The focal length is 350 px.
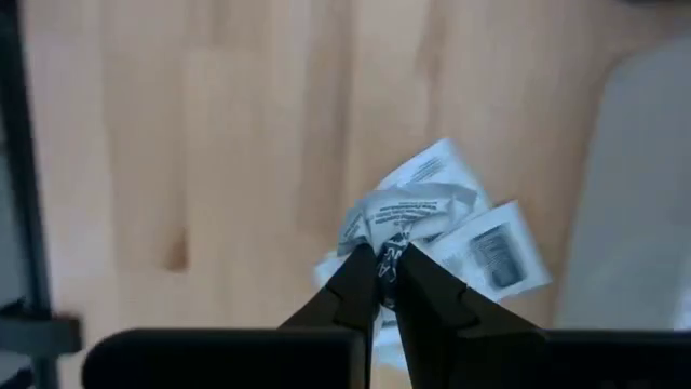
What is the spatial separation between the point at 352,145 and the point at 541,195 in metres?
0.106

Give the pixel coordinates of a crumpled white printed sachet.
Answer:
[416, 205]

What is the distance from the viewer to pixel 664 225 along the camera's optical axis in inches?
7.30

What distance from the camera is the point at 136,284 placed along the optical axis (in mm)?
213

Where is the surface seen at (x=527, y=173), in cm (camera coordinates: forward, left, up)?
(18.7, -9.7, 1.2)

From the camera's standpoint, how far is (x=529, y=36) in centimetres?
17.5

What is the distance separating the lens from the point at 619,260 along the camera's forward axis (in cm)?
19.2

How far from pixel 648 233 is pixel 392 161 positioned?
14.5 cm

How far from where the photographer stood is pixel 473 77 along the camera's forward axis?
7.08 inches

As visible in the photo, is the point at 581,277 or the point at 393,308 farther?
the point at 581,277

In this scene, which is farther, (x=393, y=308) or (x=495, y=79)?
(x=495, y=79)

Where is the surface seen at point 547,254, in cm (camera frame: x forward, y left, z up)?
(19.4, -11.3, -3.3)

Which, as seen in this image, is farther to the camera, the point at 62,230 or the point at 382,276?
the point at 62,230

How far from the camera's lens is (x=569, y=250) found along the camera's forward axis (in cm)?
19.3

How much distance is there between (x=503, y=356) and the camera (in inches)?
1.64

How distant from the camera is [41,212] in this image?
0.682 ft

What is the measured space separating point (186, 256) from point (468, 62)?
0.631ft

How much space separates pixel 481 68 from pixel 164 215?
19.4cm
